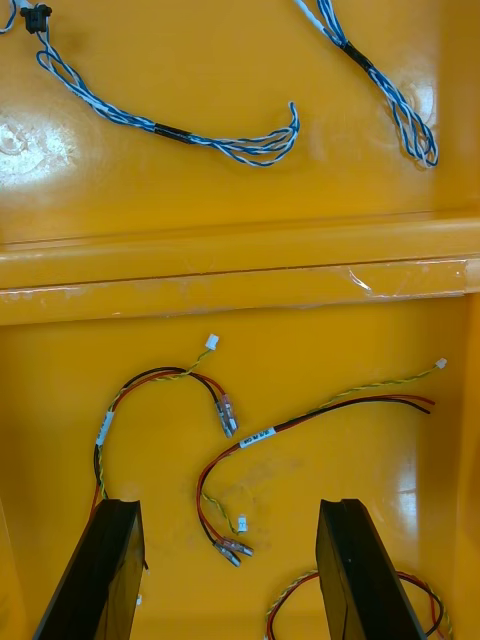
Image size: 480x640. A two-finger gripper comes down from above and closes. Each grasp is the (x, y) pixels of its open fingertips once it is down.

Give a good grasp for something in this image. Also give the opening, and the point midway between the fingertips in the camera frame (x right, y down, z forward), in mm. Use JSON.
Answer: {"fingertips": [[185, 430], [272, 405]], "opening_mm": 56, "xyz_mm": [-2, 60, 241]}

